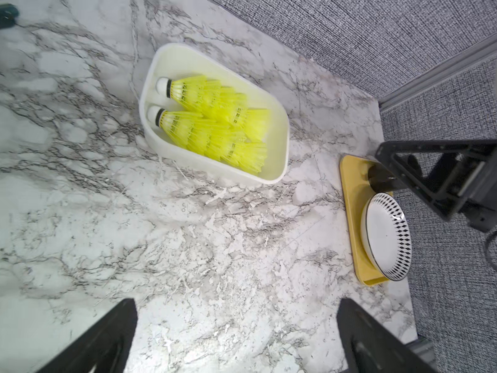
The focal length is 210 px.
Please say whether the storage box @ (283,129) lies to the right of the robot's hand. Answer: Yep.
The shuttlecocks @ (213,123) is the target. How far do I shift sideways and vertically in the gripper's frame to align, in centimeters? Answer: Move the gripper 3.1 cm to the left and 2.7 cm up.
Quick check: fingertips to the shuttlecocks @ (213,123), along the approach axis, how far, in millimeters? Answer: 281 mm along the approach axis.
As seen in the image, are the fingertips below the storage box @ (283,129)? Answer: Yep.
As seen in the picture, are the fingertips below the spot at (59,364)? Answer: Nope.
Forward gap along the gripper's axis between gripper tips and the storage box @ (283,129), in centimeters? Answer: It's 32.1 cm.
